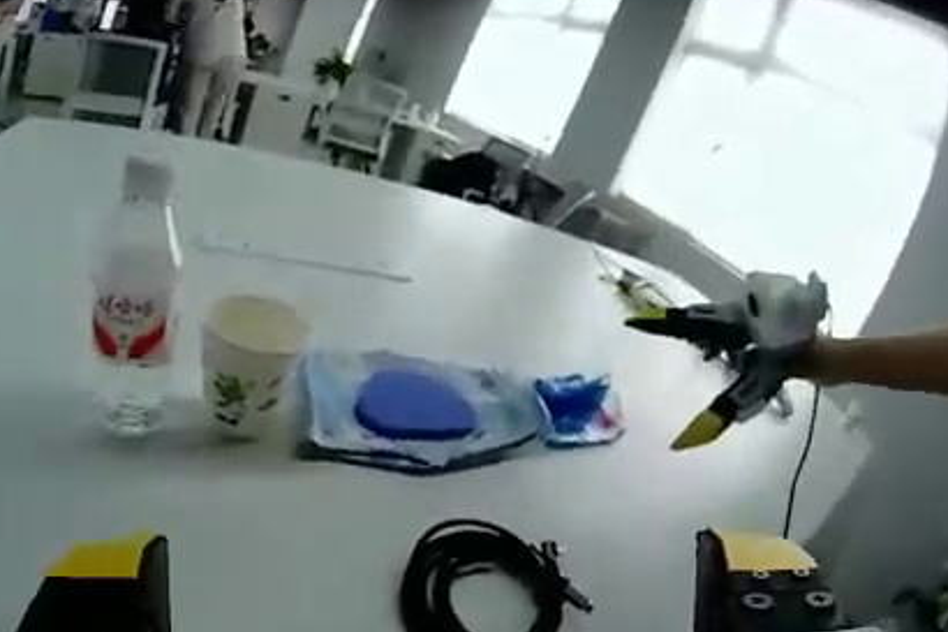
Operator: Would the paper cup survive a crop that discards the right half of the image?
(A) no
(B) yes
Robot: B
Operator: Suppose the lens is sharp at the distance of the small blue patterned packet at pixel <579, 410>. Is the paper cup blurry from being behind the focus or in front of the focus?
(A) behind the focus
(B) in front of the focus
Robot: B
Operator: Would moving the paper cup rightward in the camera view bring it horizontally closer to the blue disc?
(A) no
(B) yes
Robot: B
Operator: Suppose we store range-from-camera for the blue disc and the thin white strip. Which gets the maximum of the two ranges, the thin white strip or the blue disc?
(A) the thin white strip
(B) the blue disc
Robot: A
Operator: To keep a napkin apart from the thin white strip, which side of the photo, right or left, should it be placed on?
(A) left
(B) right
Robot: B
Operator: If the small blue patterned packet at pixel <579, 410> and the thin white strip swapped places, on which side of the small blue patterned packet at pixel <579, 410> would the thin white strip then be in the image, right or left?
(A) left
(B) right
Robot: B
